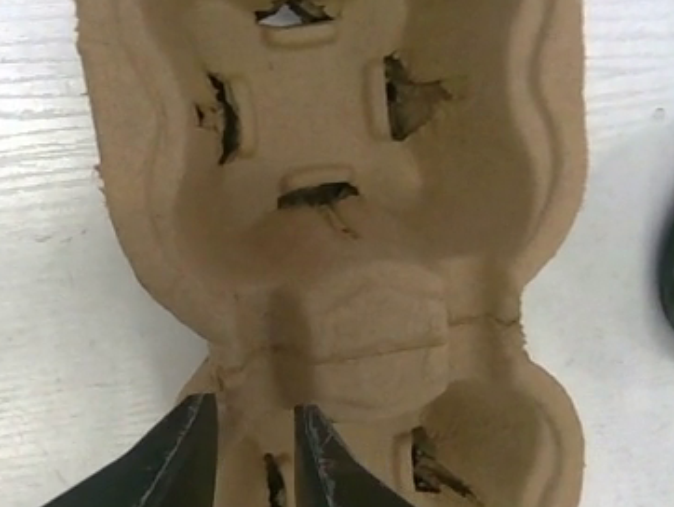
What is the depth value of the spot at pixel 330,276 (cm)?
16.2 centimetres
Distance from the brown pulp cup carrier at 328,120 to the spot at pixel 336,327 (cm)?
6.2 centimetres
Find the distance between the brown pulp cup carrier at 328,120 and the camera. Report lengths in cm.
19.7 centimetres
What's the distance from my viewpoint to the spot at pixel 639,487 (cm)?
28.3 centimetres
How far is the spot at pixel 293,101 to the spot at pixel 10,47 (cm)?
8.1 centimetres
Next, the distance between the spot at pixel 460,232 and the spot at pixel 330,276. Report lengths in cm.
4.0 centimetres
